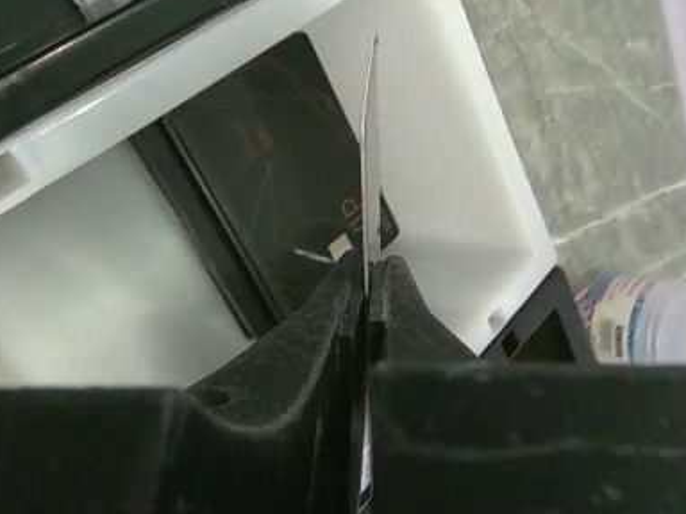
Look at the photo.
1. Looking at the image, how far left or right of the fingertips is the black VIP card in meters? Round it.
0.04 meters to the left
2. Quick check: fingertips to the black VIP card, along the approach axis, how far in meters? Round it.
0.07 meters
